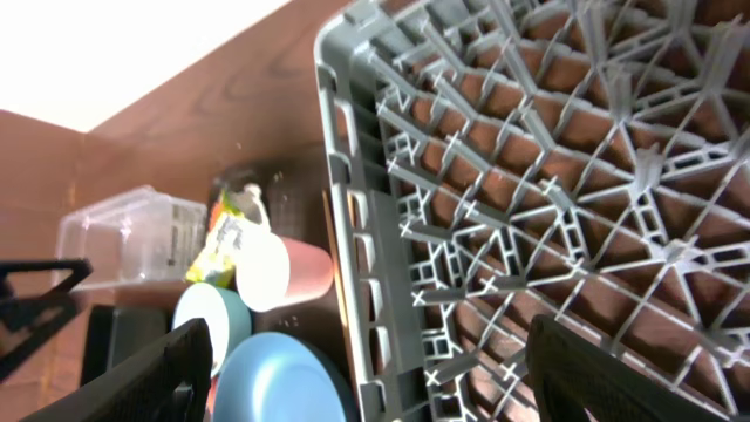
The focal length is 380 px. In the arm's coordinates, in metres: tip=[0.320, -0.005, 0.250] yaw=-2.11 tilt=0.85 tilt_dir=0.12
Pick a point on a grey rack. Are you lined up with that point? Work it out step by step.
Grey rack: pixel (417, 59)
Where the gripper would land if lowered straight down: (550, 310)
Gap right in the picture ≈ -0.111 m
Gap up in the picture ≈ 0.253 m
Picture right, in the arm's axes = (cos(yaw), sin(yaw)) = (cos(-2.11), sin(-2.11)) = (-0.513, -0.858)
Picture up, in the arm's axes = (-sin(yaw), cos(yaw)) = (0.858, -0.513)
Move = gap right · picture right + gap up · picture up = -0.111 · (-0.513, -0.858) + 0.253 · (0.858, -0.513) = (0.274, -0.035) m
Goal = tip + move = (0.320, -0.005) + (0.274, -0.035) = (0.594, -0.040) m
Length of the move = √(0.274² + (-0.035)²) = 0.276 m
Lined up (within 0.02 m)? 0.276 ≥ 0.02, so no
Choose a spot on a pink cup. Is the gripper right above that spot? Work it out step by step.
Pink cup: pixel (285, 267)
Where the gripper would land if lowered straight down: (550, 310)
Gap right in the picture ≈ -0.221 m
Gap up in the picture ≈ 0.034 m
Picture right, in the arm's axes = (cos(yaw), sin(yaw)) = (cos(-2.11), sin(-2.11)) = (-0.513, -0.858)
Picture up, in the arm's axes = (-sin(yaw), cos(yaw)) = (0.858, -0.513)
Move = gap right · picture right + gap up · picture up = -0.221 · (-0.513, -0.858) + 0.034 · (0.858, -0.513) = (0.143, 0.172) m
Goal = tip + move = (0.320, -0.005) + (0.143, 0.172) = (0.463, 0.167) m
Length of the move = √(0.143² + 0.172²) = 0.224 m
Lined up (within 0.02 m)? 0.224 ≥ 0.02, so no
